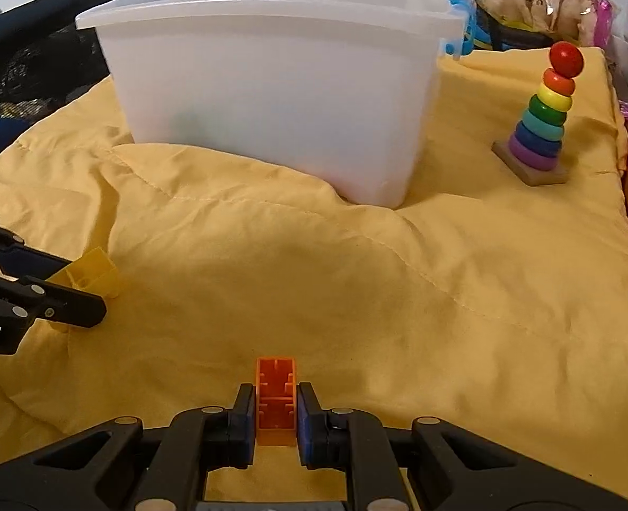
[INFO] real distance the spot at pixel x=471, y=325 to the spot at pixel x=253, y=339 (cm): 11.0
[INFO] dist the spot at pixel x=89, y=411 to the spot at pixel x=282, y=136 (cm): 19.5
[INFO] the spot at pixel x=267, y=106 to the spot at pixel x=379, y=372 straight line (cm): 16.9
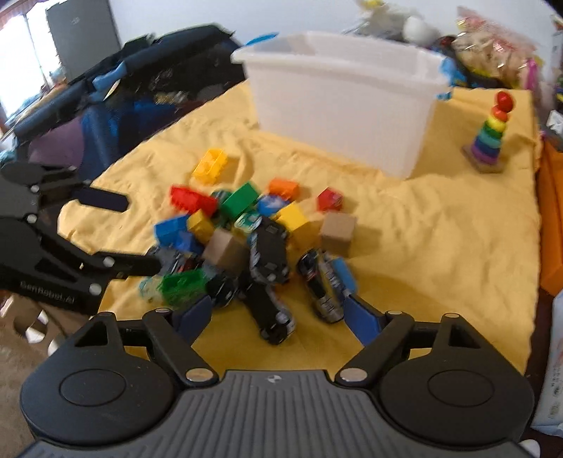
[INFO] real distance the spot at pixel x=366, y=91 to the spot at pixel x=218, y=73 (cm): 99.6
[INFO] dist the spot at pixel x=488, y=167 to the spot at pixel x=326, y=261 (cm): 30.6
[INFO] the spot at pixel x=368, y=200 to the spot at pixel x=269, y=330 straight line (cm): 17.3
